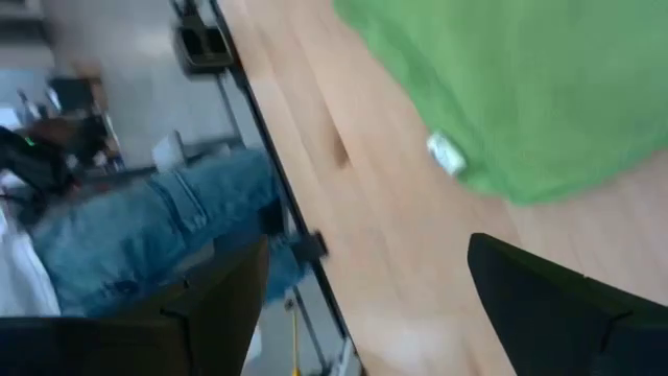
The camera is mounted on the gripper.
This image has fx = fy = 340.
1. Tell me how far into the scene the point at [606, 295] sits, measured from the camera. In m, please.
Around 0.065 meters.
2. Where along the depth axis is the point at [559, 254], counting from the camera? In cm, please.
Around 15.9 centimeters.
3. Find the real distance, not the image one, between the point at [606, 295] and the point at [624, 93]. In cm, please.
Around 10.3 centimeters.
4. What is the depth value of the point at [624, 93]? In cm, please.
Around 12.7 centimeters.
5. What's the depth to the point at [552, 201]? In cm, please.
Around 15.5 centimeters.
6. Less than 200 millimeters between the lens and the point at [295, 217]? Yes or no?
No.
